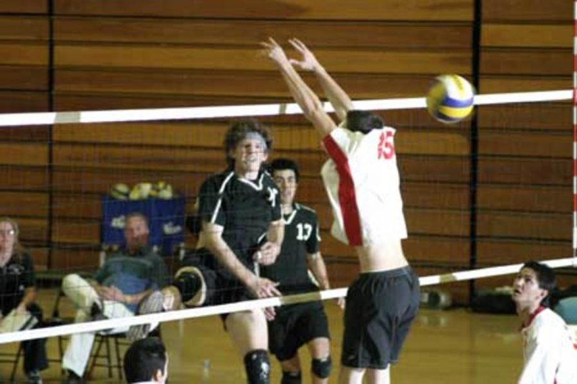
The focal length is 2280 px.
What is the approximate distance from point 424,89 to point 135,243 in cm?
512

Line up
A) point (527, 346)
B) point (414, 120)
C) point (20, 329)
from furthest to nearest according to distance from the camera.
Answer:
point (414, 120) → point (20, 329) → point (527, 346)

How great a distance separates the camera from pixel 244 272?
42.9 feet

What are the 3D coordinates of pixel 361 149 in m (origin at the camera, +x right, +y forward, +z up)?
(0.38, 11.84, 0.22)

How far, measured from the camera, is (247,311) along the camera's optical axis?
1306 centimetres

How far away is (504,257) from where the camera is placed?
20980 mm

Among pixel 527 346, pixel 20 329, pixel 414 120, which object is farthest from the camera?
pixel 414 120

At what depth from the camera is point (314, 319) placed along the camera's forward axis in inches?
549

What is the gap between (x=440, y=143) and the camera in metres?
21.1

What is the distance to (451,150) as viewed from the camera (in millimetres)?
21181

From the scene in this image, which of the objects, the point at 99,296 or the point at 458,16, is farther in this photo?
the point at 458,16

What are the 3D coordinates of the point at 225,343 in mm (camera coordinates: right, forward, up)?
(-516, 18623, -1241)

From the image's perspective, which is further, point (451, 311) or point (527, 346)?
point (451, 311)

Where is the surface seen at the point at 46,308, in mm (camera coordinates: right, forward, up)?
(-2136, 20131, -1030)

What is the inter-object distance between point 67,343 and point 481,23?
5.35m

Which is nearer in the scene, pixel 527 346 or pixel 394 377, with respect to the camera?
pixel 527 346

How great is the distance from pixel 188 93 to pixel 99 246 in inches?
69.4

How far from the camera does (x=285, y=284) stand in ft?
46.0

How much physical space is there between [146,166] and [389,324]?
33.8ft

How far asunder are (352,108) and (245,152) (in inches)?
32.0

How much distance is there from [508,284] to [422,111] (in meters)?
1.81

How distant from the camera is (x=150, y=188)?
20756 millimetres

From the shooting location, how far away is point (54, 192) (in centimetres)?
2225
